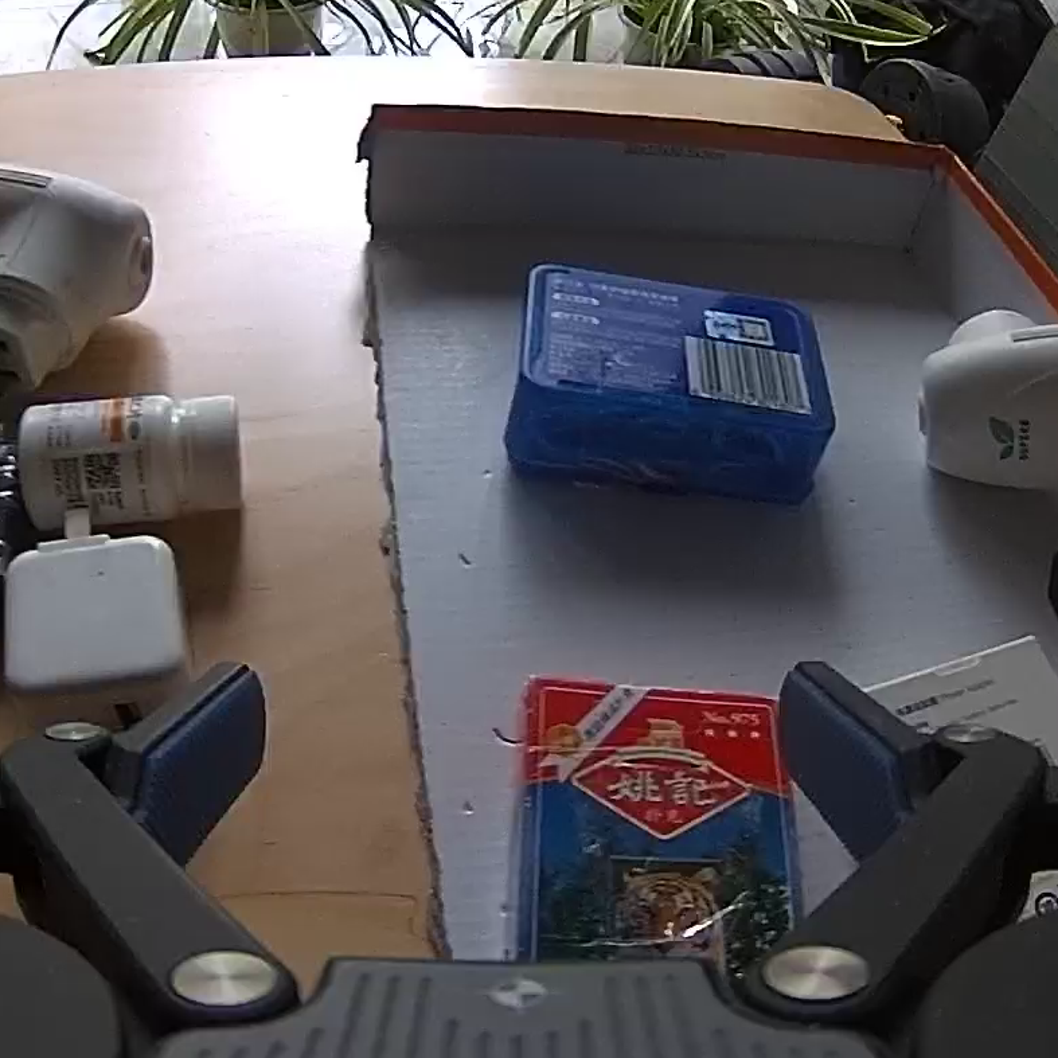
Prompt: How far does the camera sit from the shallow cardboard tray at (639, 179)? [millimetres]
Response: 339 mm

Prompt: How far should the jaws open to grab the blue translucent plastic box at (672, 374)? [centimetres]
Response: 8.3 cm

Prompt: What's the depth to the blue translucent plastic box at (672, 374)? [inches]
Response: 10.1 in

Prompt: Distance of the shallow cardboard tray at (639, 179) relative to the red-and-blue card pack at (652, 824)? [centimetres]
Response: 22.8 cm

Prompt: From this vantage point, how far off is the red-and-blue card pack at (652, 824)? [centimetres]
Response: 18.5 cm

